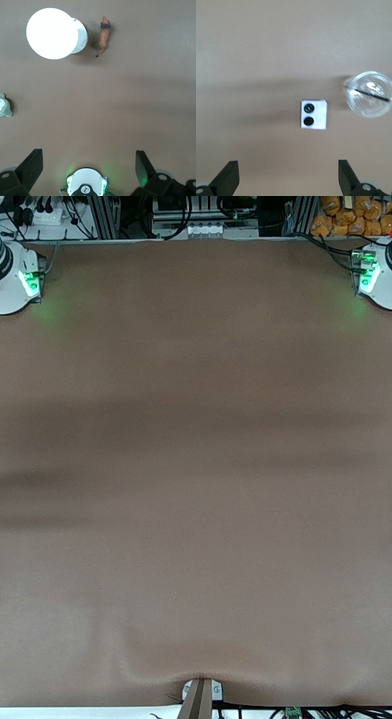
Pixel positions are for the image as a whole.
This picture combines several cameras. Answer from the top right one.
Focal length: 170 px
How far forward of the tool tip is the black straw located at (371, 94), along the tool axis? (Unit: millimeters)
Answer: 191 millimeters
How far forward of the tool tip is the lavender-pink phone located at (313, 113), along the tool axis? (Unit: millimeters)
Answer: 337 millimeters
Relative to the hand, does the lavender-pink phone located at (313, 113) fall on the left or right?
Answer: Right
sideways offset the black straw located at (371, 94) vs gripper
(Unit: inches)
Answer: Right by 6.3 inches
